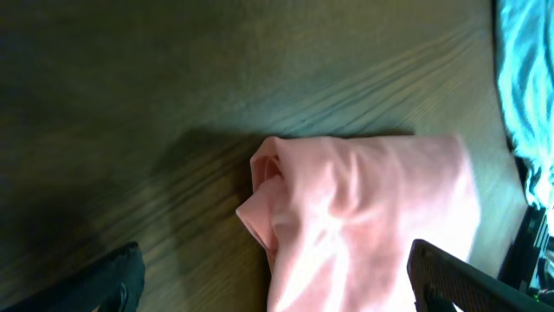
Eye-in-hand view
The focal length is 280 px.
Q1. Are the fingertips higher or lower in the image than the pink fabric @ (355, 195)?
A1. In the image, the fingertips appear lower than the pink fabric @ (355, 195).

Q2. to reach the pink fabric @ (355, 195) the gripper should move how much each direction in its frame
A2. From the current fingertip position, the pink fabric is reached by moving 36 millimetres right, 1 millimetre up and 35 millimetres forward.

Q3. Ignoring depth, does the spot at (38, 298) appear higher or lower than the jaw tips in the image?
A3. The spot at (38, 298) is lower in the image.

